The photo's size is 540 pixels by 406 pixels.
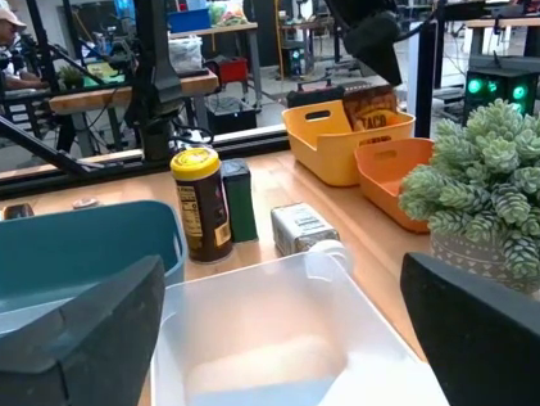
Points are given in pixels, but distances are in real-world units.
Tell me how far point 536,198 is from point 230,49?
3.762 m

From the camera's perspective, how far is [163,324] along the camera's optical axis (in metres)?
0.277

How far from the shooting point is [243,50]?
3.649m

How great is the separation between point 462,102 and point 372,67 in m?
3.762

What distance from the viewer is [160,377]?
0.776 ft

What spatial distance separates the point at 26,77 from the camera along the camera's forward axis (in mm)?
1802

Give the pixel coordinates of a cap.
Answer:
(0,17)

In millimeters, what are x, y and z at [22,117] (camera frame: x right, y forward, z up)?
(-988, 1589, 341)

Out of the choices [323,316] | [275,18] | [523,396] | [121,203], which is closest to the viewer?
[523,396]

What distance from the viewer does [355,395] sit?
0.865ft

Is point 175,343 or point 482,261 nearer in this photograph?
point 175,343

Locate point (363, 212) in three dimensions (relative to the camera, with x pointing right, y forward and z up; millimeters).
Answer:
(112, 510, -12)

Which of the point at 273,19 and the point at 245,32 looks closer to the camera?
the point at 245,32

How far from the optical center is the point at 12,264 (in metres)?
0.383

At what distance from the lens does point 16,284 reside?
1.278ft

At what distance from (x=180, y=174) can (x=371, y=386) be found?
0.806 ft

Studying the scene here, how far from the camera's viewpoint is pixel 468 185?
0.313 meters

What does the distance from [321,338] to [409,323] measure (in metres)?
0.071
